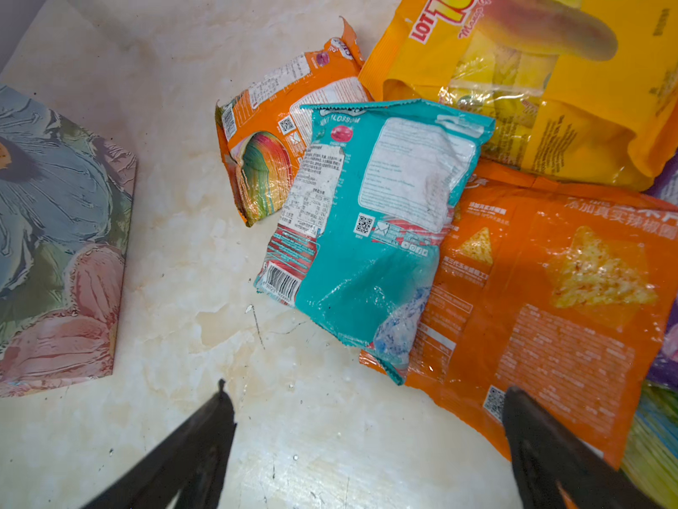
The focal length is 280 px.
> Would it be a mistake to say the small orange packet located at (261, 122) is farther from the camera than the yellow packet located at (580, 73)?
No.
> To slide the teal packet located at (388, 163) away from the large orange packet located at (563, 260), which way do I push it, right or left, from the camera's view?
Left.
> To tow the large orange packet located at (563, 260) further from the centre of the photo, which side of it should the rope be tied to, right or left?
Right.
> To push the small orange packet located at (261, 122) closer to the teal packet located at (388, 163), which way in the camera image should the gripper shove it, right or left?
Right.
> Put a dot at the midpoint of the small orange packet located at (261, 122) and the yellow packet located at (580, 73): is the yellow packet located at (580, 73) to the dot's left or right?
Right.
